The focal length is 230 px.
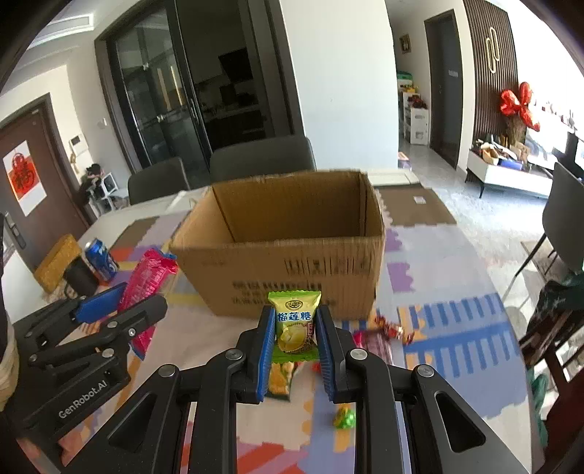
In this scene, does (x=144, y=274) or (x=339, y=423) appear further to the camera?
(x=339, y=423)

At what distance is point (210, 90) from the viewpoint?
2.71 metres

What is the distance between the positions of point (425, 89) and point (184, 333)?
3815 millimetres

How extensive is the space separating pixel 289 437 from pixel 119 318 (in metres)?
0.21

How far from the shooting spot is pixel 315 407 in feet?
0.69

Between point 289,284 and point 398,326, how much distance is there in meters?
0.16

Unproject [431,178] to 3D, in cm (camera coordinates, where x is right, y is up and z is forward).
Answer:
(144.8, 78.0, 199.3)

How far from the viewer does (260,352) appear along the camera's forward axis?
7.5 centimetres

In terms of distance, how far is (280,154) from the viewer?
0.68m

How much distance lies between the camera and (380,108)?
3.490ft

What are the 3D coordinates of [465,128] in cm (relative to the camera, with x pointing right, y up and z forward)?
(183.2, 132.3, 161.8)

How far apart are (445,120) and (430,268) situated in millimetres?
3234

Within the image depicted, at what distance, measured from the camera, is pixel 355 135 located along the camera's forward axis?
47.80 inches

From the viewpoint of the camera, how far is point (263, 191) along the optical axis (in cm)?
32.2

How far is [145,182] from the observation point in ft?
2.75

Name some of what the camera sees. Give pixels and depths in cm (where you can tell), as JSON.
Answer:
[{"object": "box", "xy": [292, 237]}, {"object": "small yellow-green durian candy packet", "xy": [295, 324], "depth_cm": 10.5}, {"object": "green lollipop", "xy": [345, 417], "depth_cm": 17.8}, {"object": "red packet", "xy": [145, 276], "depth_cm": 13.0}]

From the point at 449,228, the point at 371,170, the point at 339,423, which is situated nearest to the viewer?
the point at 339,423

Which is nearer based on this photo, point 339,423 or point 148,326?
point 148,326
